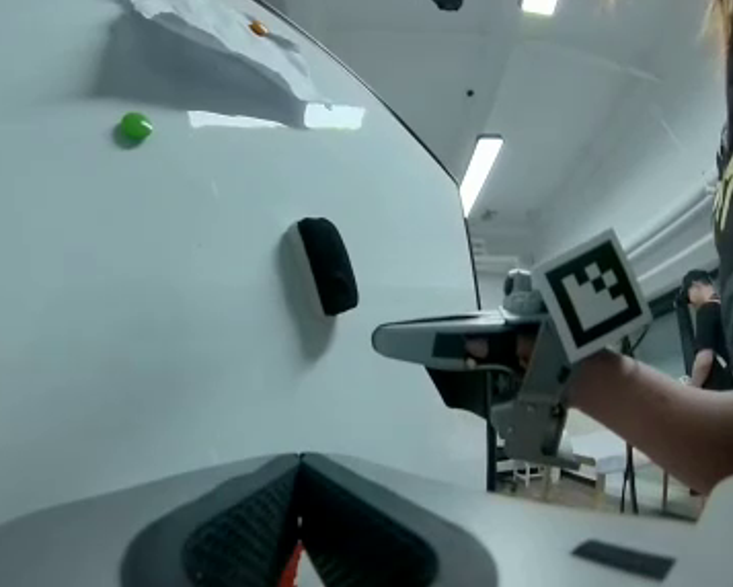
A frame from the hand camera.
I want to know how far the surface at (477, 46) is from the camera. In millimetres, please. roughly 1818 mm
I want to know how far the surface at (421, 253) is from the camera. In millimetres, please. roughly 546 mm
I want to know how far the surface at (343, 173) is from the camera. In millimetres, please. roughly 414 mm
